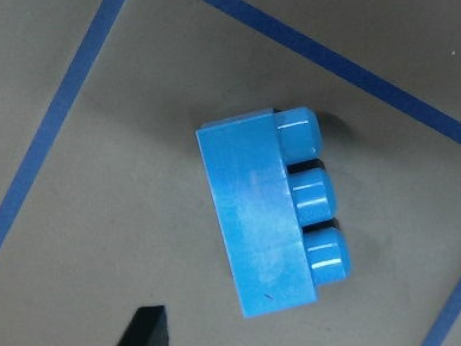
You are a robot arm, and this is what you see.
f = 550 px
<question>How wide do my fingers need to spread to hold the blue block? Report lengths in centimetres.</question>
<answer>5.6 centimetres or so.</answer>
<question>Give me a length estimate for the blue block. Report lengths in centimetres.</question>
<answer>It measures roughly 9.6 centimetres.</answer>
